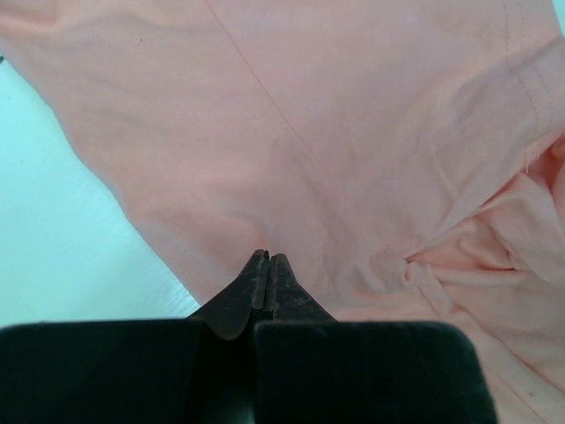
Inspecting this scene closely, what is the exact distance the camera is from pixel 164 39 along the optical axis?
178mm

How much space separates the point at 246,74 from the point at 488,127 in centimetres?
12.3

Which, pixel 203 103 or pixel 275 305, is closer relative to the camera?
pixel 275 305

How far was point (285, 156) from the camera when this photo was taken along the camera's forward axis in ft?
0.599

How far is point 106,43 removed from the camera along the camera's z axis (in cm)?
17.9

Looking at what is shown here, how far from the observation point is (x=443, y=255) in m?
0.180

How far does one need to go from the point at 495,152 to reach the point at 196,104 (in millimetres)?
152

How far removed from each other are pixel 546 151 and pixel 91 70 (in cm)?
23.6

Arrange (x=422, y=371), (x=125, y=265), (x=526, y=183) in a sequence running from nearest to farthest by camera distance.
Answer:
(x=422, y=371), (x=526, y=183), (x=125, y=265)

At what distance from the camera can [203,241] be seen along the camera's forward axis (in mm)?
180

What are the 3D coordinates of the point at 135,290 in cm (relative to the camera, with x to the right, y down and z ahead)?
(-8.3, 4.4, 19.7)

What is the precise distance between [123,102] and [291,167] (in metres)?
0.093

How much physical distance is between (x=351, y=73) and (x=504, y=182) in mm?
93

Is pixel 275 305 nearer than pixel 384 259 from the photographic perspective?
Yes

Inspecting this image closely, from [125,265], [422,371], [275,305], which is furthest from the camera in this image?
[125,265]

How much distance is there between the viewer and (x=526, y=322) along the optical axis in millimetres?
178

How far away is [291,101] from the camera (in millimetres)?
180

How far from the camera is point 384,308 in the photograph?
179mm

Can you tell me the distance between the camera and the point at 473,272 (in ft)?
0.580

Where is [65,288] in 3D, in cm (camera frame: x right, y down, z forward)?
(-12.4, 4.4, 19.9)

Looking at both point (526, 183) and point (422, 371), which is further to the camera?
point (526, 183)

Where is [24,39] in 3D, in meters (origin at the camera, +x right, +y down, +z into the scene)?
(-0.131, -0.087, 0.180)

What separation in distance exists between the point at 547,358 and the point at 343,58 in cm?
19.1
